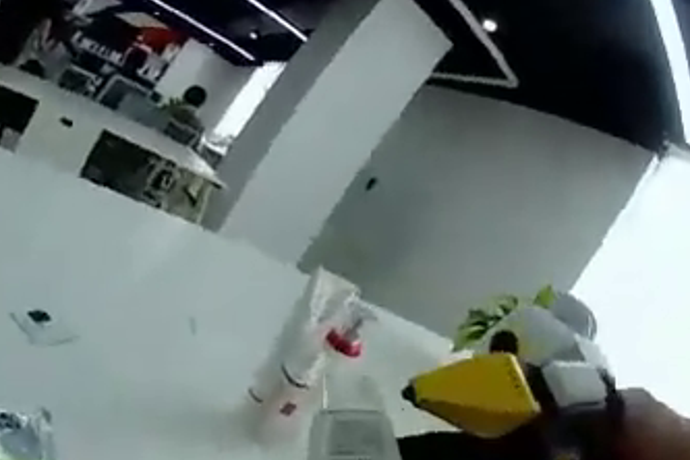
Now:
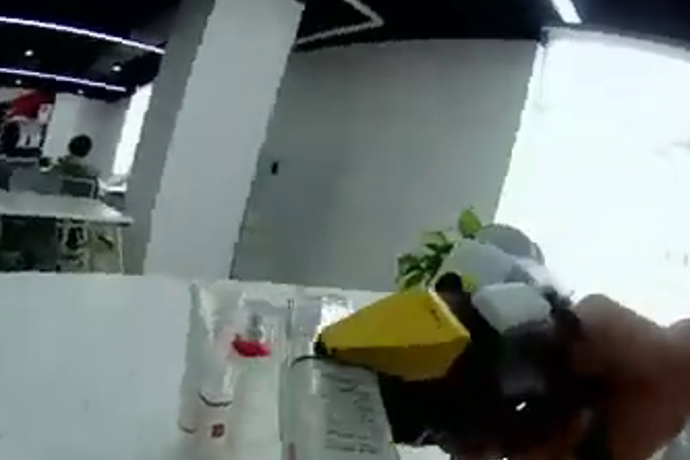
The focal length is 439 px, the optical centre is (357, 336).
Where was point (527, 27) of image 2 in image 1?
[648, 137]
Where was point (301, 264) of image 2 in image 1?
[371, 280]
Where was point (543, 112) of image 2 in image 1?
[639, 222]
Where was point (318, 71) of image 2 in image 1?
[442, 109]
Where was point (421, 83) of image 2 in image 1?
[535, 155]
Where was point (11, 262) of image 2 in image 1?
[95, 178]
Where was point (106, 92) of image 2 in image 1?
[235, 54]
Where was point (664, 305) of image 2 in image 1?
out of view
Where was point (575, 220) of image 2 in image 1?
[634, 333]
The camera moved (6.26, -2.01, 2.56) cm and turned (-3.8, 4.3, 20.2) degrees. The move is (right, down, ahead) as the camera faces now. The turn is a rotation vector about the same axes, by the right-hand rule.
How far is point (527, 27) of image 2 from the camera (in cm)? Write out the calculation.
In image 1: (648, 137)
Lens distortion: too large to triangulate
Depth ≈ 223.4 cm
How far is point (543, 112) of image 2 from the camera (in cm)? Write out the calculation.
In image 1: (639, 222)
Lens distortion: too large to triangulate
Depth ≈ 230.5 cm
